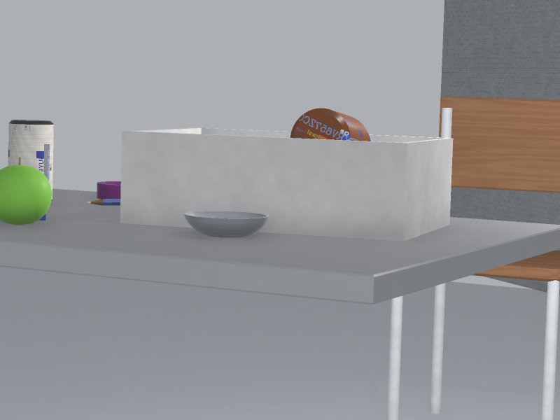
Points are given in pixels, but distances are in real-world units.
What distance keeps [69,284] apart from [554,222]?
6.900ft

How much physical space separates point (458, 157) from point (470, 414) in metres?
0.69

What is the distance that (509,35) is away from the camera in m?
6.69

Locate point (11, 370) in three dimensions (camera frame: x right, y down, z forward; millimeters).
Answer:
(-795, 476, 4344)

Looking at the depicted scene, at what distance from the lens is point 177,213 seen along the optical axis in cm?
188.4

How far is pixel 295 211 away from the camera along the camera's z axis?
1.83 m

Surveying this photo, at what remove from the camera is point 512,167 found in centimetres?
382.4

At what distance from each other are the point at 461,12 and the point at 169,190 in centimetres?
538.8

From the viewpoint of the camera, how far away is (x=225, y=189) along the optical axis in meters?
1.86

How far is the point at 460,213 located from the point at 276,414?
340.6 cm

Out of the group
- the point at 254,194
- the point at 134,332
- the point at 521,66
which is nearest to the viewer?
the point at 254,194

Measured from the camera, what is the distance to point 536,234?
76.37 inches

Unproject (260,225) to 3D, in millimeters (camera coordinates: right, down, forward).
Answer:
(-23, 19, 1770)

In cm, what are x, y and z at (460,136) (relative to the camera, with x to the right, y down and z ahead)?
(47.8, -19.5, 387.1)

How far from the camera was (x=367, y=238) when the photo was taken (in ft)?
5.92

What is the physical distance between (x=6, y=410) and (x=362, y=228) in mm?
2230

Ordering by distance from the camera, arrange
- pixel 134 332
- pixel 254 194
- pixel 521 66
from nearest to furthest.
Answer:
pixel 254 194 < pixel 134 332 < pixel 521 66

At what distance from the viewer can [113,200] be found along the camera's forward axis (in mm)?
2170

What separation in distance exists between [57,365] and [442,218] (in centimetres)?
264.8

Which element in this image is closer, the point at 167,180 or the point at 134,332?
the point at 167,180

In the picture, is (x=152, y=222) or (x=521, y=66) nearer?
(x=152, y=222)

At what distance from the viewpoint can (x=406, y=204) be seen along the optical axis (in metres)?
1.79
